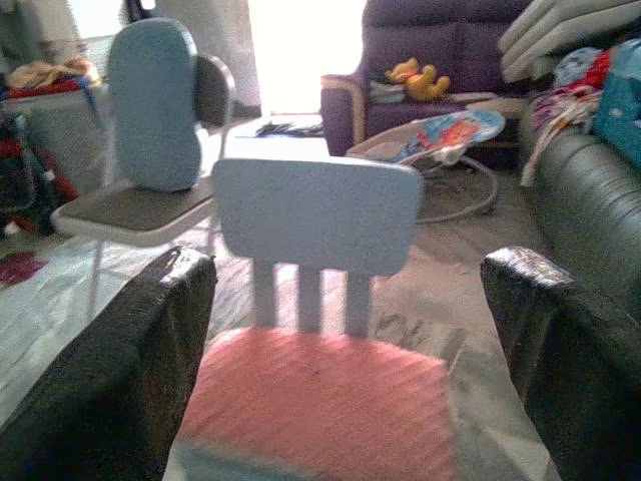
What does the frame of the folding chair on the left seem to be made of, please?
It seems to be made of metal.

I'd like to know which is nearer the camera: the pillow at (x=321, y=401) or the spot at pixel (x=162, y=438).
The spot at pixel (x=162, y=438)

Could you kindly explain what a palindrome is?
A palindrome is a word or phrase that reads the same forwards and backwards, such as "level".

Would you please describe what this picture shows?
A cluttered living room with a small chair between two dark gripper fingers, a folding chair to the left, and sofas and a baby bouncer behind.

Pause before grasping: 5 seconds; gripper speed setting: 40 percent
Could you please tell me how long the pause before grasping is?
5 seconds

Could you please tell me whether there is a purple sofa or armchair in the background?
Yes, there is.

